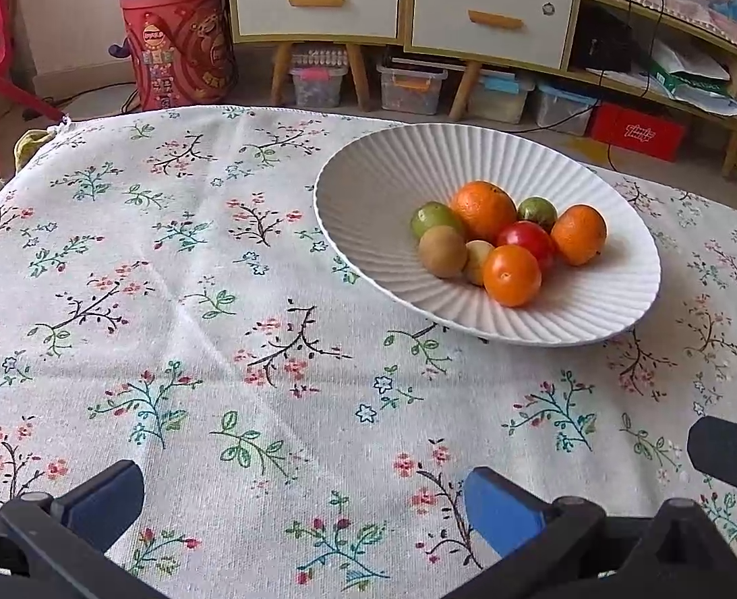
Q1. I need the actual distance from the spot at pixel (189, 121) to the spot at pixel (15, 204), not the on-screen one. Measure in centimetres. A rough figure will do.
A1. 17 cm

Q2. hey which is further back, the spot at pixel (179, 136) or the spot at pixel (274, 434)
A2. the spot at pixel (179, 136)

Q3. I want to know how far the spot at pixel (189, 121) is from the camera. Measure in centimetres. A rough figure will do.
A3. 40 cm

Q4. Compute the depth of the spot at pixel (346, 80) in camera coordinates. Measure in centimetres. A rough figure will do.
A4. 122 cm

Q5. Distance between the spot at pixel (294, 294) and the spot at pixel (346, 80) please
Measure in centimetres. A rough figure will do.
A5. 110 cm

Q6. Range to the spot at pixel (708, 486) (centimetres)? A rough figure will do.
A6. 21 cm

